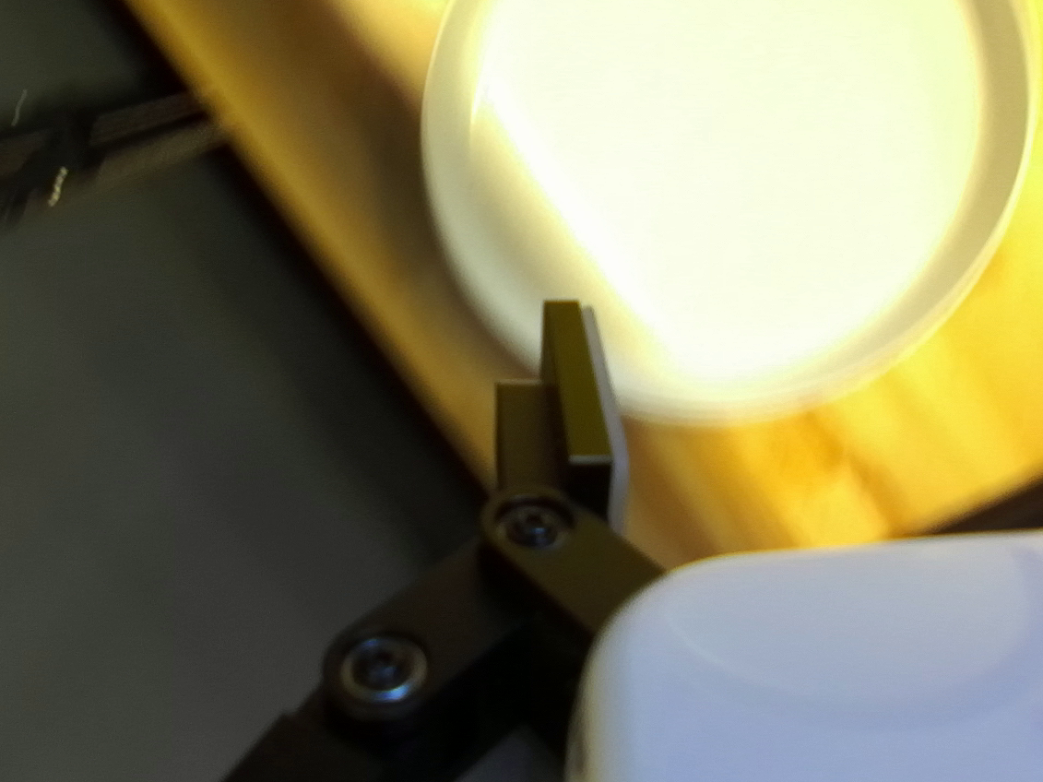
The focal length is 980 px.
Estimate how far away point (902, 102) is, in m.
0.411
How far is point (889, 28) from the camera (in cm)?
40.2
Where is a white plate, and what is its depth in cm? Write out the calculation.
Pixel: (734, 110)
Endpoints: (421, 123), (1034, 123)
Apparent size = 1034 - 421 = 613 px
Actual size ≈ 25.2 cm
Depth = focal length · actual size / apparent size = 980 · 25.2 / 613 = 40.3 cm
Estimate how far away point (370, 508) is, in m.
0.589
